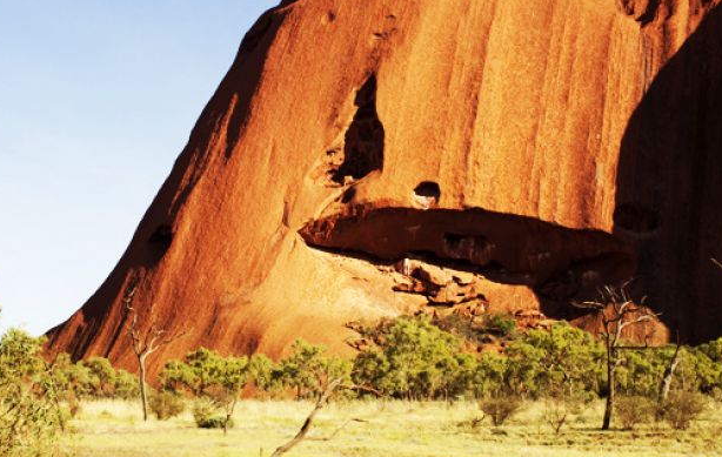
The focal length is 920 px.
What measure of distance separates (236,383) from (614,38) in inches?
1331

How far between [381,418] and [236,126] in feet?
99.7

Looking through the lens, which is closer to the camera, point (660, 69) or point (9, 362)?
point (9, 362)

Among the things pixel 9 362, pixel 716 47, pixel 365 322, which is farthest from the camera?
pixel 716 47

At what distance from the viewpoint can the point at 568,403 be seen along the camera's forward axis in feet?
104

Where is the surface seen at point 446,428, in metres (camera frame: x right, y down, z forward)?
(2.41, 5.67, 26.54)

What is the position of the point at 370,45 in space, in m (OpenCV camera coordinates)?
(0.60, -11.08, 54.99)

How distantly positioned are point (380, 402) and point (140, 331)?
1841 centimetres

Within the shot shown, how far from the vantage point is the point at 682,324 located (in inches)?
1971

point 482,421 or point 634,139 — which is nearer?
point 482,421

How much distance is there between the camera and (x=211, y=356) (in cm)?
4145

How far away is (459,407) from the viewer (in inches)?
1338

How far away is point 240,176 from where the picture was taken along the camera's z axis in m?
52.1

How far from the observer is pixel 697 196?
53.6 m

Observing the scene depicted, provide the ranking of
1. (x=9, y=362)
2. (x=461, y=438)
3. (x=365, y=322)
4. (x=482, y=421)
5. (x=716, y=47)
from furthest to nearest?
(x=716, y=47), (x=365, y=322), (x=482, y=421), (x=461, y=438), (x=9, y=362)

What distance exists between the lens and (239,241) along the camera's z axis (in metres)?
50.2

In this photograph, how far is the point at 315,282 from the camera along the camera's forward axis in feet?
160

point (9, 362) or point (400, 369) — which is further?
point (400, 369)

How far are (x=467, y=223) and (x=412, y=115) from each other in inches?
275

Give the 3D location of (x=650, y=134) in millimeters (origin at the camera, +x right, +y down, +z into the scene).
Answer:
(17321, -5650, 55370)

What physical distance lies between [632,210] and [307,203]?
61.6ft

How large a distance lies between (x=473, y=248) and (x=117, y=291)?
68.2 feet

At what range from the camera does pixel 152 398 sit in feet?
104
